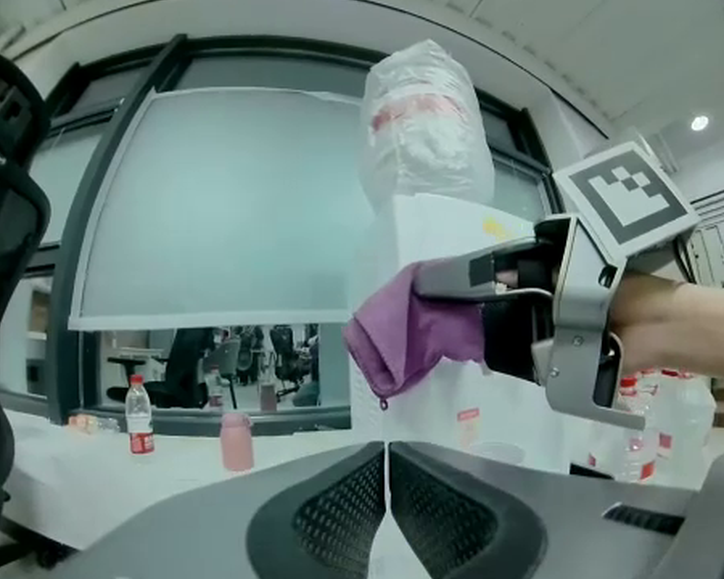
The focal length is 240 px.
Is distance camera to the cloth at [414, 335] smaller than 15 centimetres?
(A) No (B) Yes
A
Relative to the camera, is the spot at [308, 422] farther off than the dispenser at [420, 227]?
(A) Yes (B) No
A
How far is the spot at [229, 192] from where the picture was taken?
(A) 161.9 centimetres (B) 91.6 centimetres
B
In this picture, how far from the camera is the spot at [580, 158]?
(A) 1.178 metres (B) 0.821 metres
A
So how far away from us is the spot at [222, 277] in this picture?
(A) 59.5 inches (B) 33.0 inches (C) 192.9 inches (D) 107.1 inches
B
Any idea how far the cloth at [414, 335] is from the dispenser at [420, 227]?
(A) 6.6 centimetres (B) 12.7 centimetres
B
